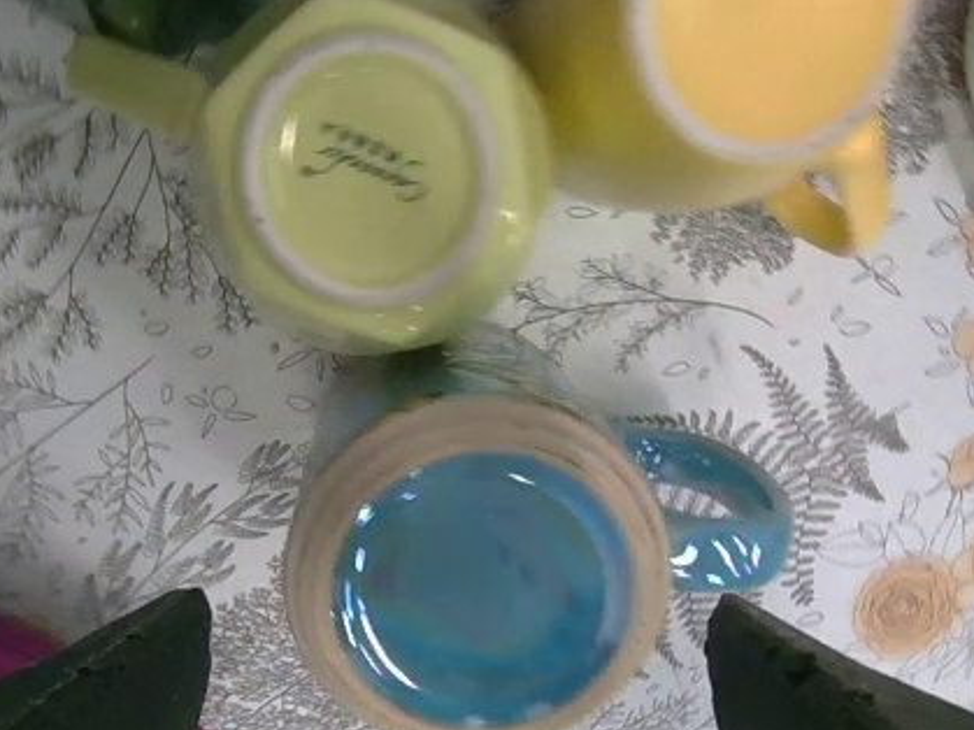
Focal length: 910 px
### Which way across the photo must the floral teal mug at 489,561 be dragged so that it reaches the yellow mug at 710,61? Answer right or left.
right

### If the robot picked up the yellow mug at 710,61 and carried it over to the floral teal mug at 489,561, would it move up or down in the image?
down

